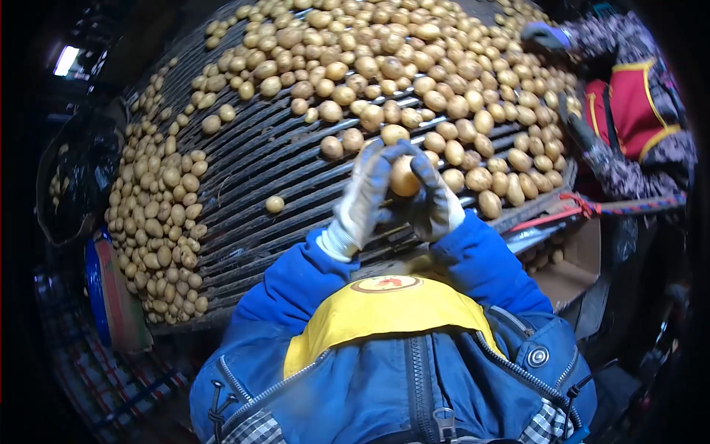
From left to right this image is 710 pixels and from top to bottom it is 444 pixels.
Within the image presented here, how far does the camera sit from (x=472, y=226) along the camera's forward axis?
0.29m

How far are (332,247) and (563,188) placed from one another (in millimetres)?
560

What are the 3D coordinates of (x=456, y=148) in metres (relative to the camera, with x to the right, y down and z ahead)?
(0.197, -0.147, 0.409)

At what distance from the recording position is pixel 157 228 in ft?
1.51

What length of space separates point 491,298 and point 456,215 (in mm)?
131

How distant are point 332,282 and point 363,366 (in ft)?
0.50

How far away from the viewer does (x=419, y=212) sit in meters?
0.33

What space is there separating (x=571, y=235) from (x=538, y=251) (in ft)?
0.51

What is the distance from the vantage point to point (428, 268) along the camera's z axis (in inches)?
16.62

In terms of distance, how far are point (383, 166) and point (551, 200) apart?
1.455 feet

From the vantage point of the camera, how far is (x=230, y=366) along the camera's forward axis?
0.498 feet

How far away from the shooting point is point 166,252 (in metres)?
0.47

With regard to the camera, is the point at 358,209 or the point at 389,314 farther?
the point at 358,209

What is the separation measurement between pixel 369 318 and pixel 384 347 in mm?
27

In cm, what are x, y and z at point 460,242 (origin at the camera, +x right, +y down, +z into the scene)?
(14.0, 2.7, 28.8)

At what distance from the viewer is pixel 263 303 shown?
28.7 centimetres

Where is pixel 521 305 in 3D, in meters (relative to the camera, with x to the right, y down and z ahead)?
(0.237, 0.120, 0.252)

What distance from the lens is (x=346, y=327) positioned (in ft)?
0.55

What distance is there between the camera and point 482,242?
28.6 centimetres
